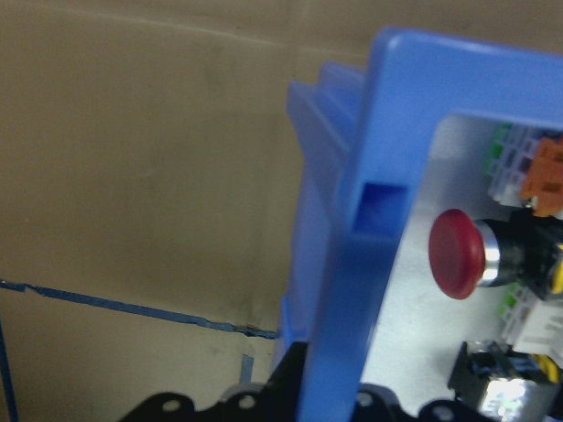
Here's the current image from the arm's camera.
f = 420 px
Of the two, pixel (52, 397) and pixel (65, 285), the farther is pixel (52, 397).
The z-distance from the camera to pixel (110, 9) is 268 mm.
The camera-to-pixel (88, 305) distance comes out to 368 mm.
